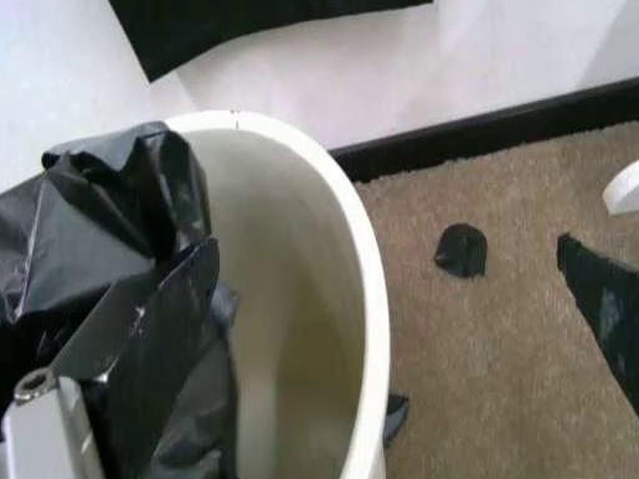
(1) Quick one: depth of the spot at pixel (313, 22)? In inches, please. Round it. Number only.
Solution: 17
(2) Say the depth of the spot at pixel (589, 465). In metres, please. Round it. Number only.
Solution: 0.36
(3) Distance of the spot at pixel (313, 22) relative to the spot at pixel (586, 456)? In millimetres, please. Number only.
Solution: 430
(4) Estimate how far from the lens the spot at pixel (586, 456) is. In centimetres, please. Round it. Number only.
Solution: 37
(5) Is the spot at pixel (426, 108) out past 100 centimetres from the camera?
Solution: no
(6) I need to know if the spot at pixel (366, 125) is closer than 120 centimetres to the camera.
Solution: yes
